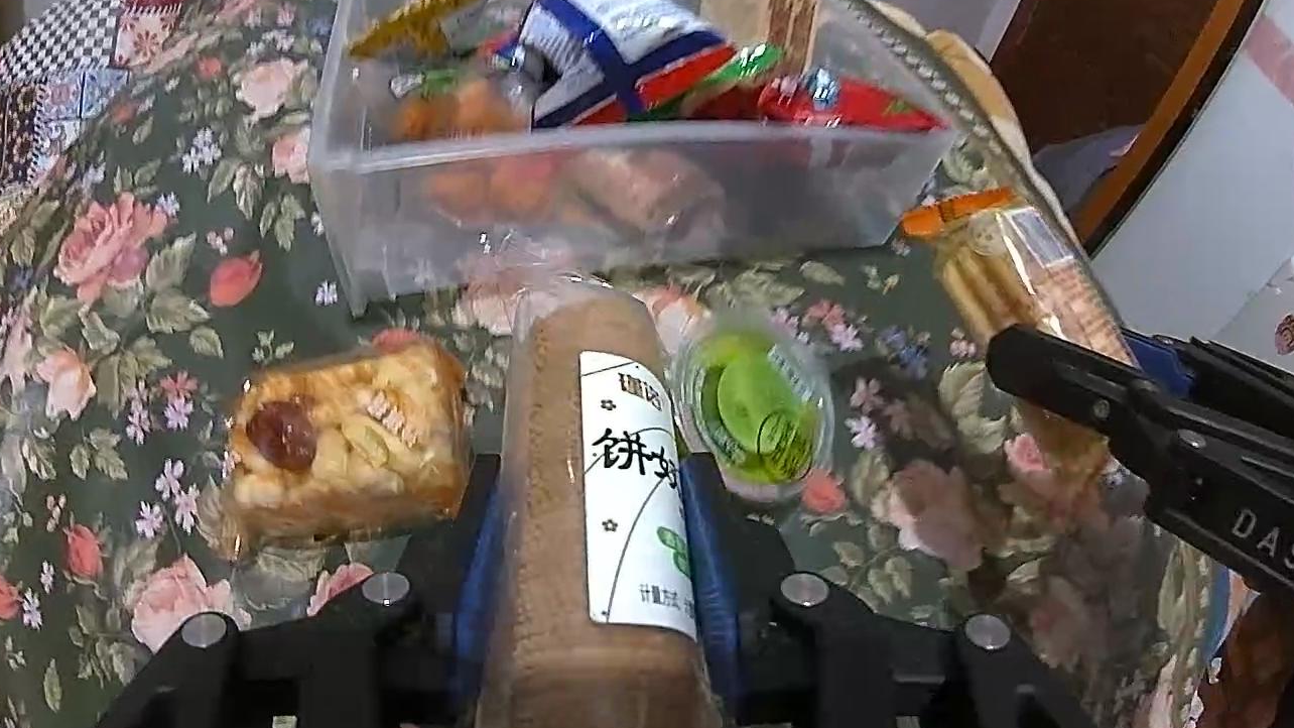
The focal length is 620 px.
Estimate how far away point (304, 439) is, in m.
0.163
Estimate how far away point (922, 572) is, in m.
0.178
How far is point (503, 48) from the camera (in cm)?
27.2
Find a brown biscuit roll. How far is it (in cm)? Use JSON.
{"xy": [589, 529], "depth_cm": 9.4}
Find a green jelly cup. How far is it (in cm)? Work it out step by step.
Location: (750, 418)
Opposite edges: (691, 329), (812, 471)
Apparent span = sqrt((812 - 691)**2 + (471 - 329)**2) = 187 px
Physical span ~ 5.6 cm
Depth = focal length * physical span / apparent span = 620 * 5.6 / 187 = 18.6 cm
